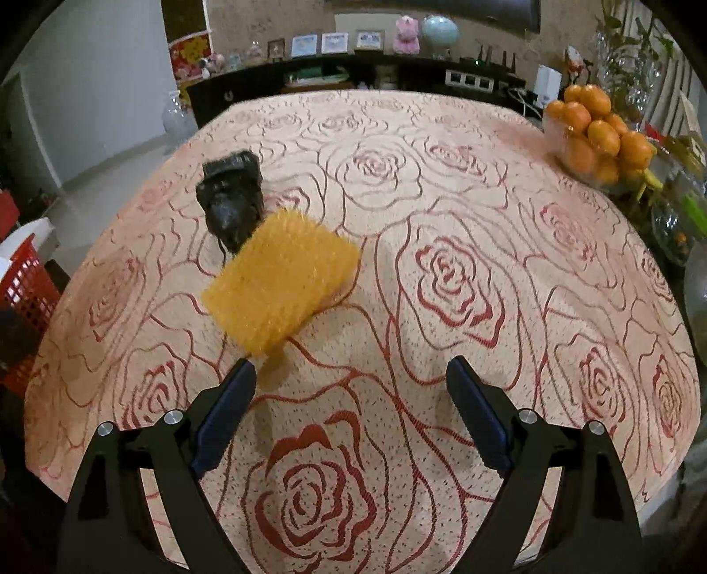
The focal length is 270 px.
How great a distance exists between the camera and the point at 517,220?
0.193 meters

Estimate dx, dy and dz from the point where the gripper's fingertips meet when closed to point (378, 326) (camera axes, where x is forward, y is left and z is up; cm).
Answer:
(1.2, -1.3, 1.8)

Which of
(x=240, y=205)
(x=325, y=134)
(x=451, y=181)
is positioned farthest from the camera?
(x=325, y=134)

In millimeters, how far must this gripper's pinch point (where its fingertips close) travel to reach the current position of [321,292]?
39

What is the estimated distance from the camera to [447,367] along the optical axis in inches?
4.47

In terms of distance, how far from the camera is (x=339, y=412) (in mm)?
115

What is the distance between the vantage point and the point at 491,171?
0.800ft

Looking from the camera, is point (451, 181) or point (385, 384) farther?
point (451, 181)

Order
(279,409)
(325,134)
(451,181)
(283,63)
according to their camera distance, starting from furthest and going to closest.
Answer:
(283,63), (325,134), (451,181), (279,409)

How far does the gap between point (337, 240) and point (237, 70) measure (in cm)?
141.2

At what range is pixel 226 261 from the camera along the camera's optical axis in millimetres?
173

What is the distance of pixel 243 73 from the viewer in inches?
36.79

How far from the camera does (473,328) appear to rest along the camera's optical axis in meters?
0.137

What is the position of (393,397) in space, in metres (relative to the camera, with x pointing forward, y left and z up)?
(0.118, -0.020, -0.049)

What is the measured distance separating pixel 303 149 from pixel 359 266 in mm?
192

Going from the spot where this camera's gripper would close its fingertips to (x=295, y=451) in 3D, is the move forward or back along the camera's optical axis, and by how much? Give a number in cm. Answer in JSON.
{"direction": "back", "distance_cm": 2.6}

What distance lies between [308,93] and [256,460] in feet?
2.105

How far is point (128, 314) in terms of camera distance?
0.148 meters

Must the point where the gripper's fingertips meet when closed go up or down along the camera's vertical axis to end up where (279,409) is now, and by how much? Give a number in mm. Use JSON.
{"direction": "down", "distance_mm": 19}

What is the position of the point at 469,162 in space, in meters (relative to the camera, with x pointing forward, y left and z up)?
(0.256, -0.131, 0.142)

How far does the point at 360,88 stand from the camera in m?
1.140

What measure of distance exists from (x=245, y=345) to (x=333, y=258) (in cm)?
6.2

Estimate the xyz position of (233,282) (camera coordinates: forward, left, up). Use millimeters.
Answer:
(137, 64, 5)

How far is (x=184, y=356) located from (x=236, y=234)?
0.271 feet

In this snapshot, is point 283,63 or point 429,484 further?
point 283,63

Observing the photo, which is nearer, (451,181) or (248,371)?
(248,371)

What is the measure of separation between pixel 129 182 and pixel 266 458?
1997 mm
